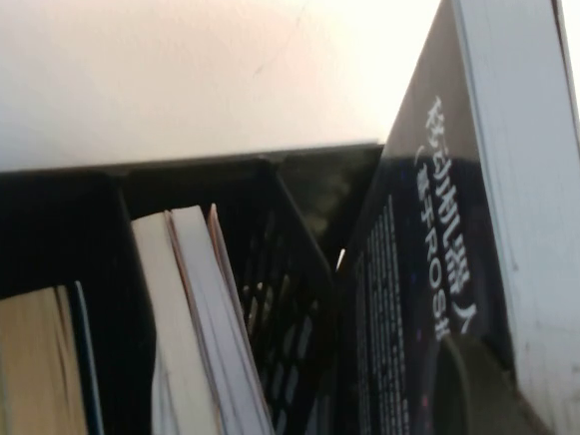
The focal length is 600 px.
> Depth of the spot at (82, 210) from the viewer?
11.0 inches
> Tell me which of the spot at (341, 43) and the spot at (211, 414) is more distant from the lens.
The spot at (341, 43)
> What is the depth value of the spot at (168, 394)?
8.6 inches
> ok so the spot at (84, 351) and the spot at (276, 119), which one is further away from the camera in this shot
The spot at (276, 119)
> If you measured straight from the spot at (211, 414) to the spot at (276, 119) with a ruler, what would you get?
6.3 inches
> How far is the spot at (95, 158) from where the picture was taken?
11.4 inches
